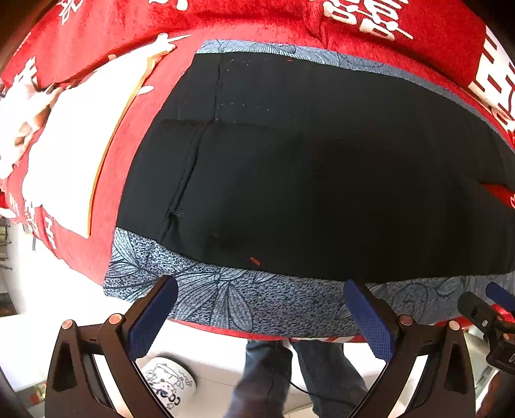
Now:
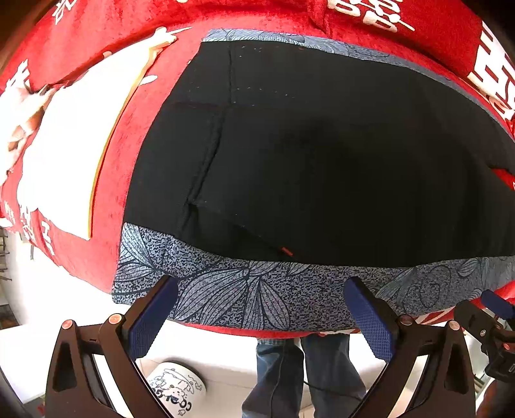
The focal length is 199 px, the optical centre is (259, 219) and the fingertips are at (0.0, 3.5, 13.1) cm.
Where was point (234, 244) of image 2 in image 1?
[208, 251]
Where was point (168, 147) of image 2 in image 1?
[156, 160]
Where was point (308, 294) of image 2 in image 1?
[272, 301]
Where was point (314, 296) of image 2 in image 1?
[278, 304]
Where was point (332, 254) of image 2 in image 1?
[299, 265]
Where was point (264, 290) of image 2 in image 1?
[232, 294]
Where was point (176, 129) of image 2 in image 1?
[164, 144]
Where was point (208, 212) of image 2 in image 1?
[186, 222]
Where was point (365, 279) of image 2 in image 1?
[329, 291]
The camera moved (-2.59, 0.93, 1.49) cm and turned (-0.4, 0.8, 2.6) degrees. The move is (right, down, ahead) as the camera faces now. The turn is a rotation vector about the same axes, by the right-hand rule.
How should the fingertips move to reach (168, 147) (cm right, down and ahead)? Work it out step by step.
Match in image 1: (156, 160)
Lens distortion: too large to triangulate
Estimated depth ≈ 15.0 cm
Right of the camera ≈ -7.7 cm
Down from the camera ≈ -6.2 cm
From the fingertips = (right, down, depth) − fingertips = (-7.7, -6.2, 15.0) − (0.0, 3.5, 13.1) = (-7.7, -9.7, 1.9) cm
Between the fingers? no
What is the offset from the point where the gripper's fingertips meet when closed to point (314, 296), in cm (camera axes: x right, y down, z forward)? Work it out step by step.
Match in image 1: (278, 304)
Lens distortion: too large to triangulate
Estimated depth ≈ 14.2 cm
Right of the camera ≈ 4.3 cm
Down from the camera ≈ 6.0 cm
From the fingertips = (right, down, depth) − fingertips = (4.3, 6.0, 14.2) − (0.0, 3.5, 13.1) = (4.3, 2.5, 1.1) cm
Between the fingers? no
